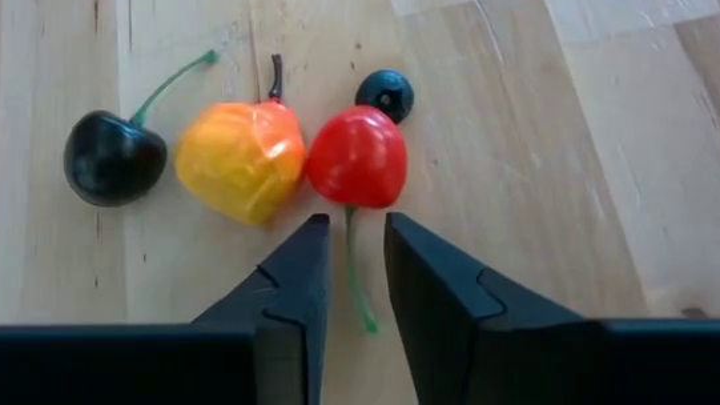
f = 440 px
- Which side of the fingers is the orange fruit on, and how far over? Reply in plain English.
- Around 0.028 metres to the left.
- Can you tell me how I should move the hand, sideways, vertically and forward or back, to get to the red cherry at pixel 358,155? Reply in plain English.
- 0.003 metres to the left, 0.023 metres up and 0.002 metres back to get there.
- displacement to the blueberry, fingertip origin, gripper axes
Reply in plain English.
- Roughly 0.006 metres to the right, 0.033 metres up and 0.018 metres forward.
- Gripper vs the dark cherry at pixel 112,159 in the camera picture: move up or move down to point straight at it? Reply in plain English.
- I'd say up.
- Looking at the image, how far left or right of the fingertips is the dark cherry at pixel 112,159? Reply in plain English.
- Probably 0.065 metres to the left.
- the depth at the dark cherry at pixel 112,159? Reply in plain English.
- Somewhere near 0.112 metres.
